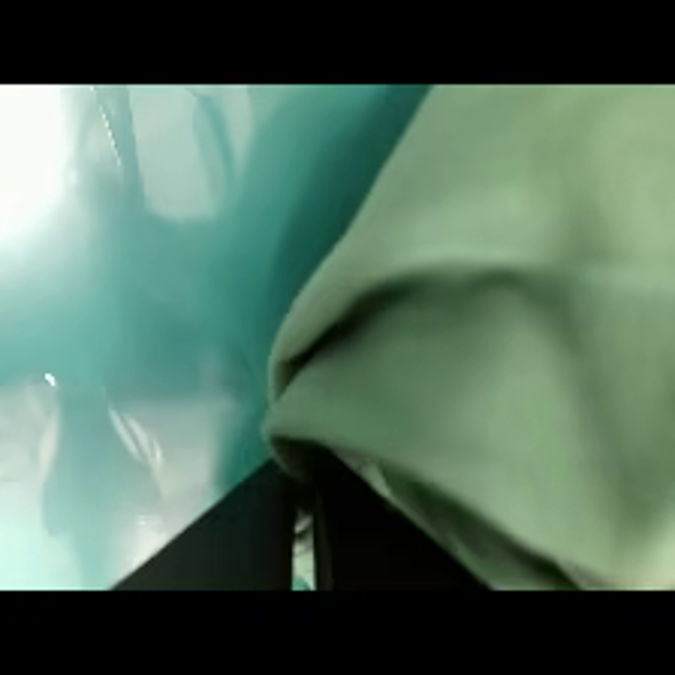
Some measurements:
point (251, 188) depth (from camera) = 170 millimeters
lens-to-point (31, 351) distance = 177 millimeters
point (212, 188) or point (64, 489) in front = point (212, 188)
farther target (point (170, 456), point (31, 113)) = point (170, 456)
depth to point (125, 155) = 162 millimeters
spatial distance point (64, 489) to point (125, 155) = 92 millimeters
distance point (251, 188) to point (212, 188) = 9 millimeters
